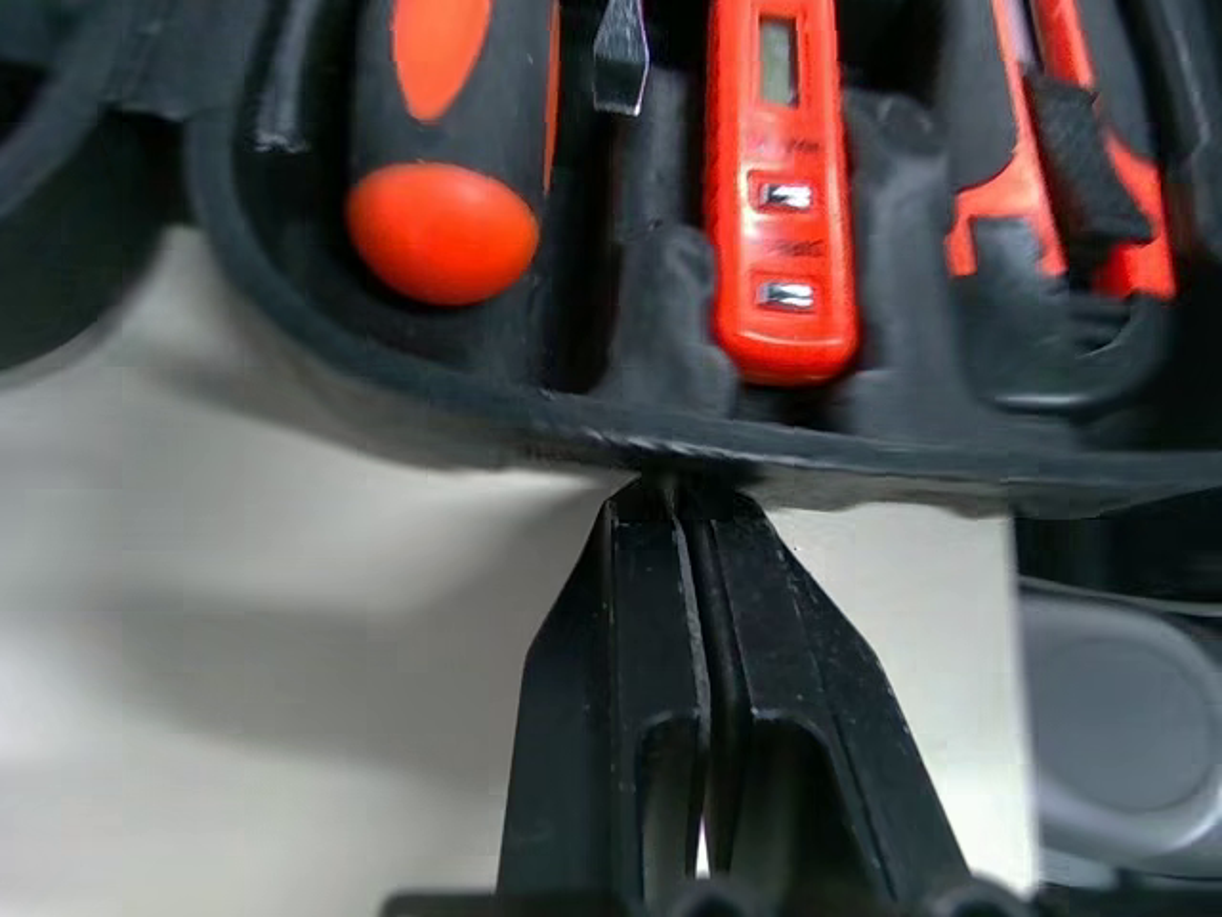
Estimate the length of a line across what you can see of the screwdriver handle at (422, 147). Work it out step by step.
Actual size ~ 2.5 cm
Endpoints: (353, 144), (551, 155)
Size in pixels = sqrt((551 - 353)**2 + (155 - 144)**2) = 198 px
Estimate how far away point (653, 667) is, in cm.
6.1
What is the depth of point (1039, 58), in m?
0.12
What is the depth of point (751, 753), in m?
0.06
